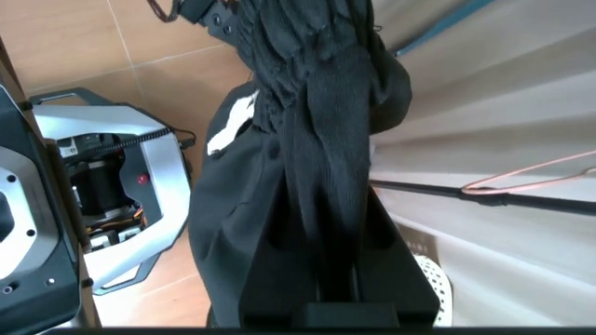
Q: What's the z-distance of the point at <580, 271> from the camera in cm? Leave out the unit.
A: 60.0
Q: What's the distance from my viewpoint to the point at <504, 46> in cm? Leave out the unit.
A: 61.0
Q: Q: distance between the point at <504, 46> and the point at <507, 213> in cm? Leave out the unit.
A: 41.9
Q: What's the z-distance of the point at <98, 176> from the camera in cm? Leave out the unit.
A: 89.3
